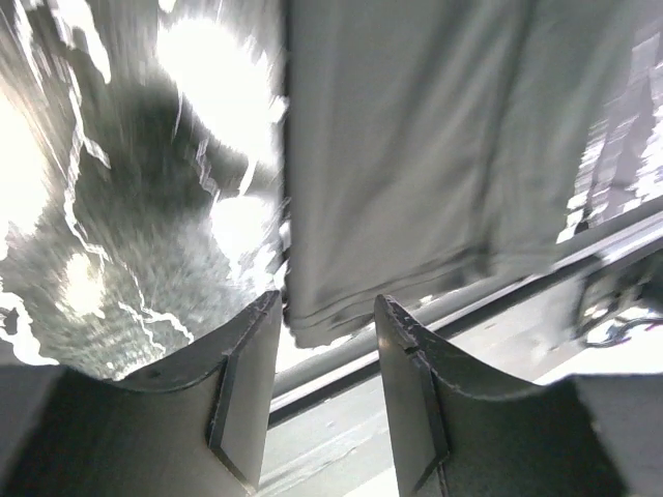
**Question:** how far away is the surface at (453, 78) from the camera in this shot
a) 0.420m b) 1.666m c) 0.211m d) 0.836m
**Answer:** c) 0.211m

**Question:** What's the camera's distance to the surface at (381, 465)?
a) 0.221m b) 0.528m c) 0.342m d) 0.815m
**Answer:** c) 0.342m

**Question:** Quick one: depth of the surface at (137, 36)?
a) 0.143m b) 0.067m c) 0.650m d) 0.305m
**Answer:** a) 0.143m

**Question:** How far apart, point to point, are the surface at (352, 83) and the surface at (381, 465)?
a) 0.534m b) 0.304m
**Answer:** b) 0.304m

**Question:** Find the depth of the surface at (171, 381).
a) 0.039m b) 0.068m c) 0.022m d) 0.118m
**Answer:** b) 0.068m

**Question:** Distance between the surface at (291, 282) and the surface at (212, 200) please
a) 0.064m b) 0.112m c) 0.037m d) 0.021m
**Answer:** a) 0.064m

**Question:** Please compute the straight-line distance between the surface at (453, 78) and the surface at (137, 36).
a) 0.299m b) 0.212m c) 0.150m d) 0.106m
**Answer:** c) 0.150m

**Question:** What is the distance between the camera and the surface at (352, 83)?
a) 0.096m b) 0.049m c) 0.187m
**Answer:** c) 0.187m

